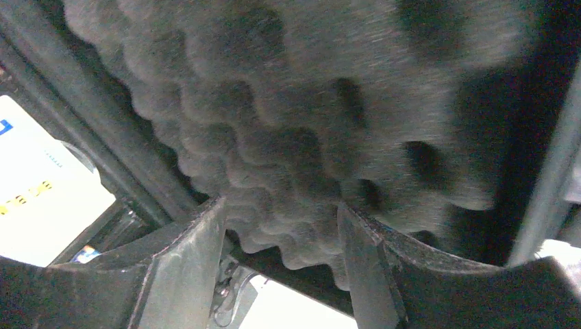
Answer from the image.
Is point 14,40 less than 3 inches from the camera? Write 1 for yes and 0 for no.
0
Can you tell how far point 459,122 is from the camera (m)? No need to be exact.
0.09 metres
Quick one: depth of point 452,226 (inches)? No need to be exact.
5 inches
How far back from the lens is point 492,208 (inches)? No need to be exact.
4 inches
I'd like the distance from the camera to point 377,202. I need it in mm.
128 millimetres
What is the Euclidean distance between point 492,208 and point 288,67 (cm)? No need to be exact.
9 centimetres
